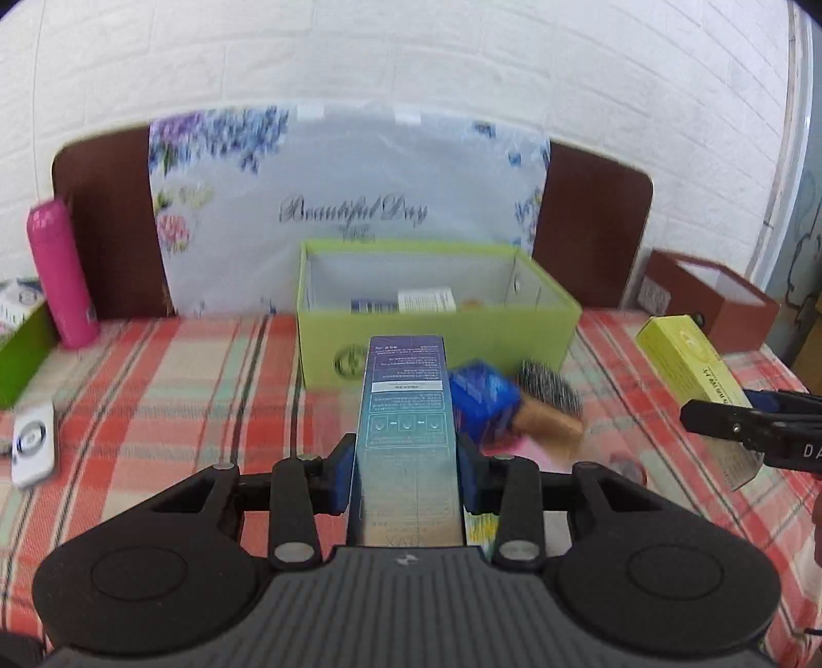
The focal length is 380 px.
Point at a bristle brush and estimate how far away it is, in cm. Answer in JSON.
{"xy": [553, 393], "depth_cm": 34.8}
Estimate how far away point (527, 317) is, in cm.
35.5
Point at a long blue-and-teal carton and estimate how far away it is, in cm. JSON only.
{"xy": [406, 411], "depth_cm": 14.2}
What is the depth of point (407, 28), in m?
0.325
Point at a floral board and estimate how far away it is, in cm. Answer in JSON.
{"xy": [350, 206], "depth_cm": 42.1}
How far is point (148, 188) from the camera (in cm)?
34.6
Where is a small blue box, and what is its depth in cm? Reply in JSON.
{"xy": [483, 399], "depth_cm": 30.0}
